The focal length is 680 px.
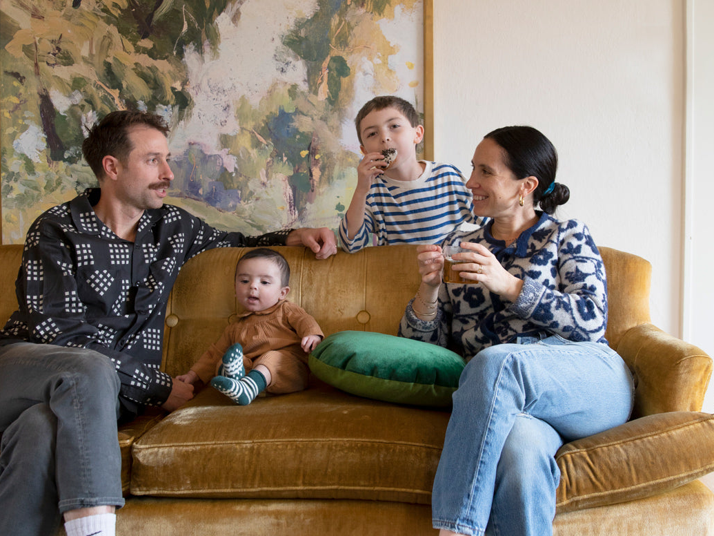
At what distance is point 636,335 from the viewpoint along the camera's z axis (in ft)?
6.40

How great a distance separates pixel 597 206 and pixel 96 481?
2144mm

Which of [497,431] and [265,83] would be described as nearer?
[497,431]

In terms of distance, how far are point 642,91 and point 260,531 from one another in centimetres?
220

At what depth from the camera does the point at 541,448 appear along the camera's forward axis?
4.85ft

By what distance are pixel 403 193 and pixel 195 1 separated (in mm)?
1189

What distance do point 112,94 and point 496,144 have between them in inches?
65.7

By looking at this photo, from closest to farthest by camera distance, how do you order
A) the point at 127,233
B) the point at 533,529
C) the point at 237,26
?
the point at 533,529 → the point at 127,233 → the point at 237,26

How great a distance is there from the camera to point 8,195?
2836 mm

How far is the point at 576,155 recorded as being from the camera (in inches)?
109

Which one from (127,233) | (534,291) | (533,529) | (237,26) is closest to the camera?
(533,529)

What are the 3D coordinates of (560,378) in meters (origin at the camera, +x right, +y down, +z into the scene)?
(0.47, 0.25, 1.57)

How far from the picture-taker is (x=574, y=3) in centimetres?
271

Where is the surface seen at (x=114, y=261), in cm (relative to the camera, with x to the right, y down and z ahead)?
(-74, -2, 209)

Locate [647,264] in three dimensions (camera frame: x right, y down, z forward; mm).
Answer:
(901, -10, 2127)

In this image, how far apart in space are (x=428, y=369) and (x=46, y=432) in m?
0.94

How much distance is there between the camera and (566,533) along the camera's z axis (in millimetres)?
1563

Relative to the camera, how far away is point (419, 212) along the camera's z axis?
2367 millimetres

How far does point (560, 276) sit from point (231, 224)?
58.4 inches

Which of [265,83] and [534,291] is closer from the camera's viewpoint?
[534,291]

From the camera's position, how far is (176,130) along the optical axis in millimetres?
2775

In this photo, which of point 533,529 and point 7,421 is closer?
point 533,529

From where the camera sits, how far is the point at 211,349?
2231 millimetres
